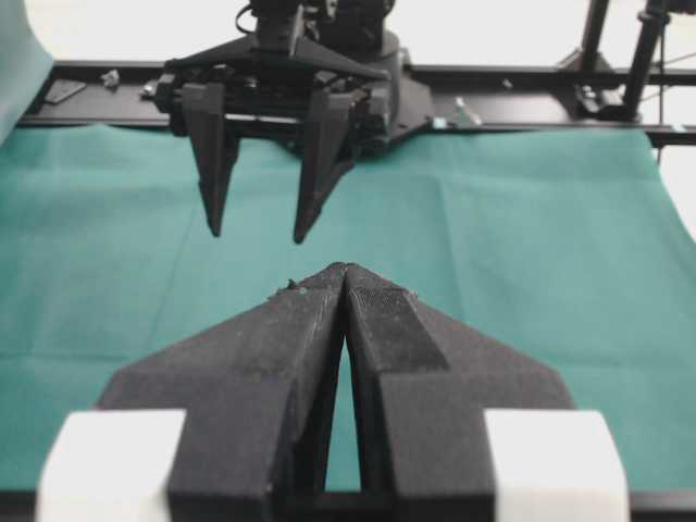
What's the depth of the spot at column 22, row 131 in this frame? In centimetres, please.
Approximately 65.7 centimetres.
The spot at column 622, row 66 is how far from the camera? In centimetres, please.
Approximately 80.5 centimetres.
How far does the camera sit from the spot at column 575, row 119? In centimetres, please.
Approximately 71.6 centimetres.
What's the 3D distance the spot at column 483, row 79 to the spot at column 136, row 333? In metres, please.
Approximately 0.490 metres.
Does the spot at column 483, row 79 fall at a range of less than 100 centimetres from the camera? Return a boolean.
True
